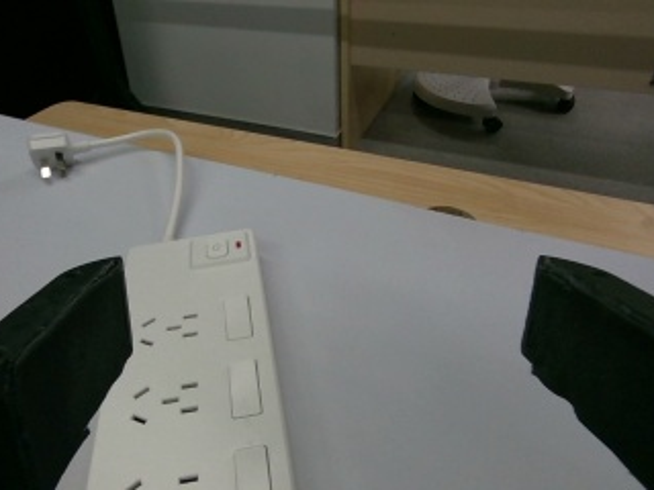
Find a plug. Give the pixel, then the depth in inches.
x=48, y=158, 15.4 in

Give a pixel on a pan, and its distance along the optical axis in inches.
Not in view.

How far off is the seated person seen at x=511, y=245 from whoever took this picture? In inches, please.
Not in this picture.

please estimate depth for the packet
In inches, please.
No packet visible.

